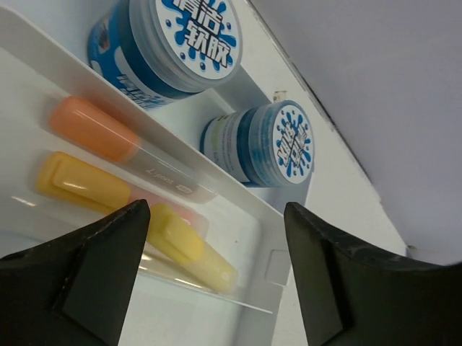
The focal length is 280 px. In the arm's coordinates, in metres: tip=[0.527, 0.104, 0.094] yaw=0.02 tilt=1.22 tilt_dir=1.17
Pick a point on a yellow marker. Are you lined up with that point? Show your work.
Yellow marker: pixel (170, 234)
Spot straight below the gripper: (168, 208)
Offset right in the image ≈ 0.000 m
Offset up in the image ≈ -0.015 m
Image right, in the arm's axes = (cos(yaw), sin(yaw)) = (cos(0.02), sin(0.02)) = (1.000, 0.020)
Image up, in the arm's axes = (-sin(yaw), cos(yaw)) = (-0.020, 1.000)
Move = offset right × image right + offset up × image up = 0.000 × (1.000, 0.020) + (-0.015) × (-0.020, 1.000) = (0.000, -0.015) m
Goal = tip + move = (0.527, 0.104) + (0.000, -0.015) = (0.527, 0.089) m
Length of the move = √(0.000² + (-0.015)²) = 0.015 m
Lined up (within 0.02 m)? 0.015 < 0.02, so yes
